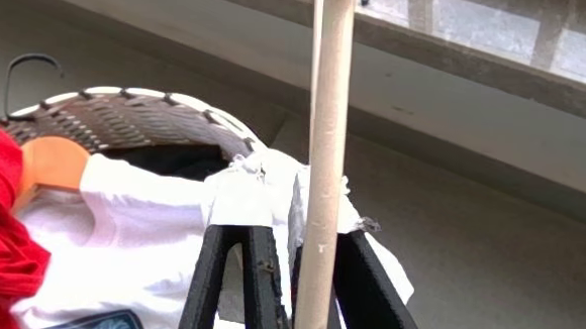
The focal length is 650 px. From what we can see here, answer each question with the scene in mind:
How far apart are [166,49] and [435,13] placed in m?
0.435

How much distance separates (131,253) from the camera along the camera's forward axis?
46.6 cm

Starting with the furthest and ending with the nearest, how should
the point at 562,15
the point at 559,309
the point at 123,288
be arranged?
the point at 559,309 → the point at 562,15 → the point at 123,288

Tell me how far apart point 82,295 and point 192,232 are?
0.087m

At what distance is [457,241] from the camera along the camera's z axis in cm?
75.1

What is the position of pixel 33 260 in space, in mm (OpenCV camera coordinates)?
(-180, 67, 436)

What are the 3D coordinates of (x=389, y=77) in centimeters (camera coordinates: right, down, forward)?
(9.0, -8.3, 64.8)

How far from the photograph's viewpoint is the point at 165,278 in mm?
424

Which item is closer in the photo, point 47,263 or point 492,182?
point 47,263

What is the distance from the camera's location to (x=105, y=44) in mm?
955

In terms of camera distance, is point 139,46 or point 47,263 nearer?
point 47,263

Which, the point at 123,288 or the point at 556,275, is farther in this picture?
the point at 556,275

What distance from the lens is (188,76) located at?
90.3 cm

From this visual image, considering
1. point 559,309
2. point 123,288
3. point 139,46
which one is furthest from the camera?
point 139,46

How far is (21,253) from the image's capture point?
16.82 inches

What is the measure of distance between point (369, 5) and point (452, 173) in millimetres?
281

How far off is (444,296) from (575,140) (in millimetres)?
232

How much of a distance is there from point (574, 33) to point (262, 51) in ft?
1.068

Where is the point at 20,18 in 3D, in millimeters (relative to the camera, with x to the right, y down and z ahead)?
(-429, -230, 1008)

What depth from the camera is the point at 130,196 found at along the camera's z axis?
45.4cm

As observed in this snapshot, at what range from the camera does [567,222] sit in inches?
28.85

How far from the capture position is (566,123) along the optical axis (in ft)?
1.854

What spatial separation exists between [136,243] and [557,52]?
0.344 metres
